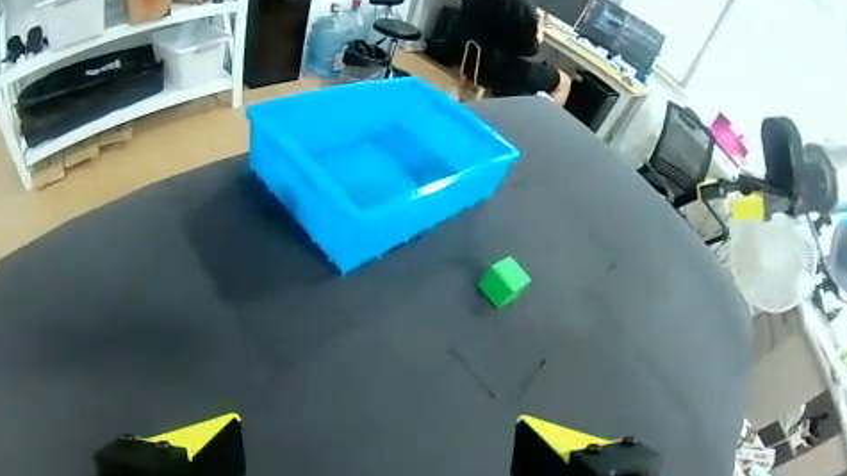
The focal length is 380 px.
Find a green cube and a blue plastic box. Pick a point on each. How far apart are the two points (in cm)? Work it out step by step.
Green cube: at (505, 280), depth ≈ 30.3 cm
Blue plastic box: at (370, 161), depth ≈ 39.2 cm
Offset in the image plane ≈ 17.4 cm
Depth offset = 39.2 − 30.3 = 8.9 cm
Straight-line distance = √(offset in the image plane² + depth offset²) = √(17.4² + 8.9²) = 19.5 cm
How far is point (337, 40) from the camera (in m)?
1.768
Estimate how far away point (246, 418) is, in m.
0.220
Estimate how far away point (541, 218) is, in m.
0.420
